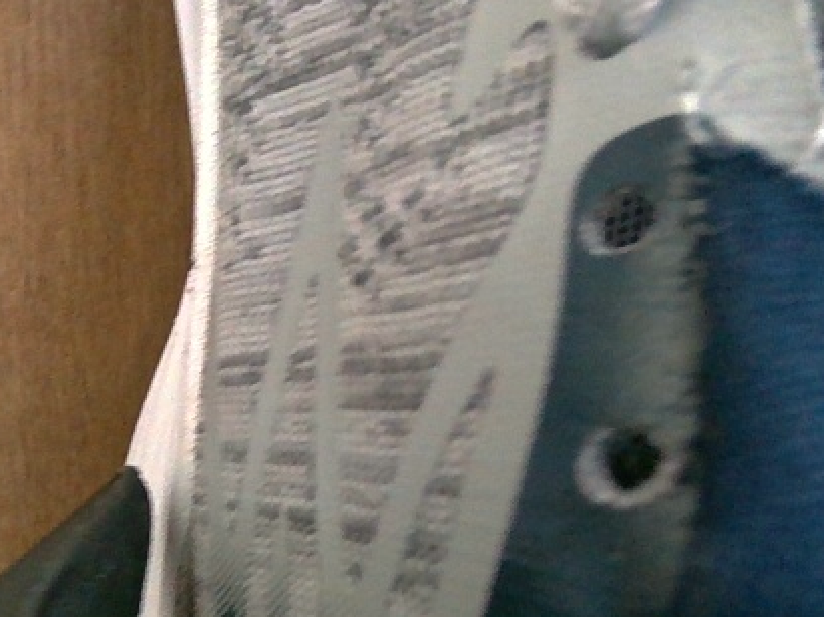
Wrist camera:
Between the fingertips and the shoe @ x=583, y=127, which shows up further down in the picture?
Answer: The fingertips.
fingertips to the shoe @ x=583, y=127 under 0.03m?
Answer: Nope.
